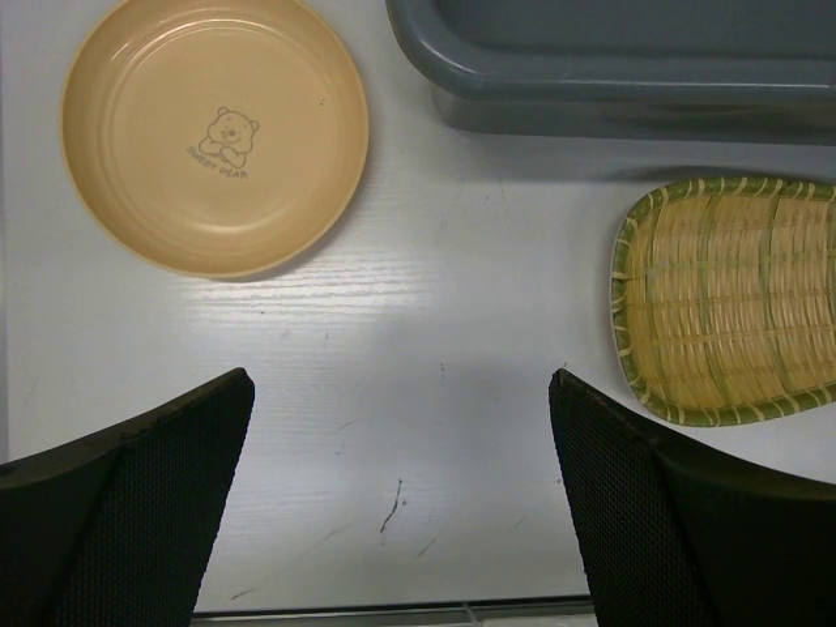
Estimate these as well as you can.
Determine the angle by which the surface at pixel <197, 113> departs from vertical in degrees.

88

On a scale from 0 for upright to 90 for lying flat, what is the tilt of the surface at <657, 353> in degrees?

71

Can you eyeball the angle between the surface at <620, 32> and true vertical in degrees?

89

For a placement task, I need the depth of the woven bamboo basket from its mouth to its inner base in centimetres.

2.4

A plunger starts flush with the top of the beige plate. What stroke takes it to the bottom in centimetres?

1.8

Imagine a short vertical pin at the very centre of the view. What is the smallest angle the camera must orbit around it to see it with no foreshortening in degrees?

87

